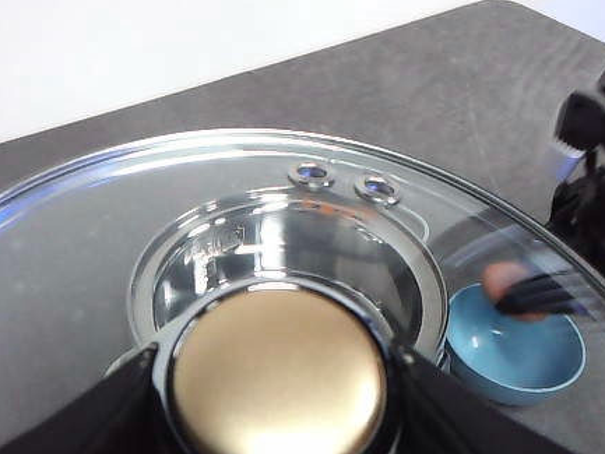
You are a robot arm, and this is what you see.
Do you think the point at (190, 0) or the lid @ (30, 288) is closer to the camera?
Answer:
The lid @ (30, 288).
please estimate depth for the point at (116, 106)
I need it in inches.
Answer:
35.7in.
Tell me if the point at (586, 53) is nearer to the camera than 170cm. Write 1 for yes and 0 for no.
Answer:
1
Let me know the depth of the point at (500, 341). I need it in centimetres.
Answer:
59.2cm.
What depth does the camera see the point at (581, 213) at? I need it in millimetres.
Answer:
459mm.
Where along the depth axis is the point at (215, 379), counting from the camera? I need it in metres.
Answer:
0.103m.
